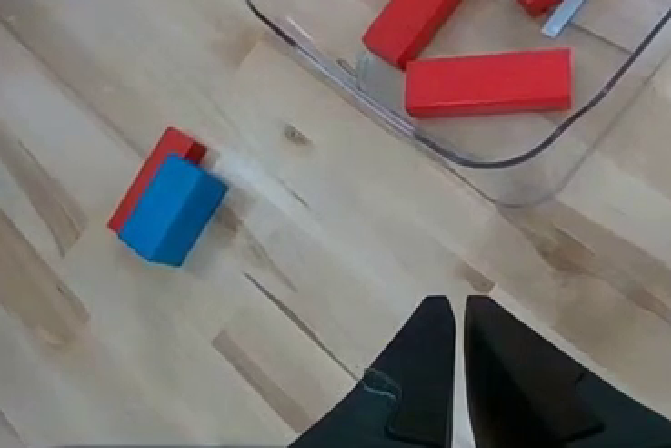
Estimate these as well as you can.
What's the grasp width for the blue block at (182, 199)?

40 mm

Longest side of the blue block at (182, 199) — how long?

61 mm

